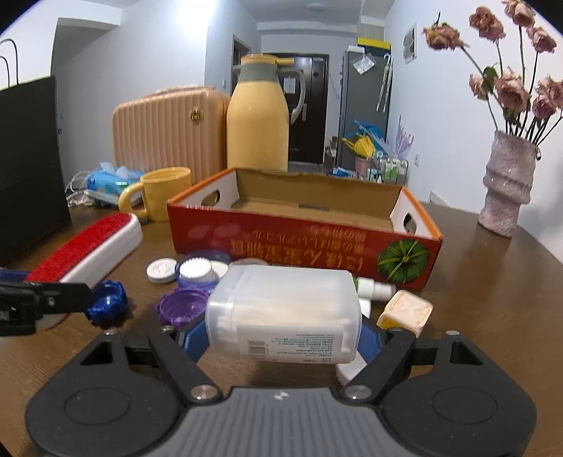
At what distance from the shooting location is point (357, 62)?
226.3 cm

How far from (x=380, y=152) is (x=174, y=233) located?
2247mm

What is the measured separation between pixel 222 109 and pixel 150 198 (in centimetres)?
26.0

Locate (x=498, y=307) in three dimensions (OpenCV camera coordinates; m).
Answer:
(0.281, 0.069, 0.249)

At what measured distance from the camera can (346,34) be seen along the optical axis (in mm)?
3163

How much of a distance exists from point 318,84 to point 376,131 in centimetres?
231.0

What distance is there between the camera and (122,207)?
38.0cm

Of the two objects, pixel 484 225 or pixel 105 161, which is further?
pixel 105 161

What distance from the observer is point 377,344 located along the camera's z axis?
10.2 centimetres

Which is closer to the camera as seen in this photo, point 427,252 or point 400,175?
point 427,252

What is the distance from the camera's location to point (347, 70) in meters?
2.34

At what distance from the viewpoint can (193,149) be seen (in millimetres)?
517

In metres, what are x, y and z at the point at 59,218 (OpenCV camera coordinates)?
(-0.464, -0.074, 0.395)

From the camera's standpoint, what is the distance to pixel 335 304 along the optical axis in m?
0.12

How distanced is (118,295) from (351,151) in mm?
2939

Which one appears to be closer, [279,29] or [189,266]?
[189,266]

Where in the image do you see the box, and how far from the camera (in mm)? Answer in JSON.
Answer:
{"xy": [303, 239], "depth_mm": 279}

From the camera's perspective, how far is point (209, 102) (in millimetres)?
464
